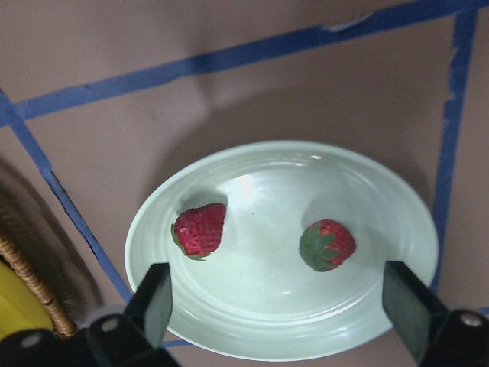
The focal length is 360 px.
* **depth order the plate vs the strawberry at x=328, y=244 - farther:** The plate
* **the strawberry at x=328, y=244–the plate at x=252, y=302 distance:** 97 millimeters
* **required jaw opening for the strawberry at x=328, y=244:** 32 millimeters
